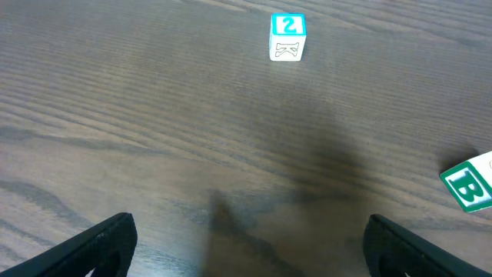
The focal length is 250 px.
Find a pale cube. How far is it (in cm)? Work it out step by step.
Pixel: (287, 24)
Edges: (270, 36), (305, 38)
Size in pixels = sqrt((305 - 270)**2 + (38 - 36)**2) = 35 px
True size ~ 3.0 cm
Depth = focal length * true size / size in pixels = 250 * 3.0 / 35 = 21.4 cm
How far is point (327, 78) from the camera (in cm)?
22.8
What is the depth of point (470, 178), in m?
0.16
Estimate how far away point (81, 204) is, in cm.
17.6
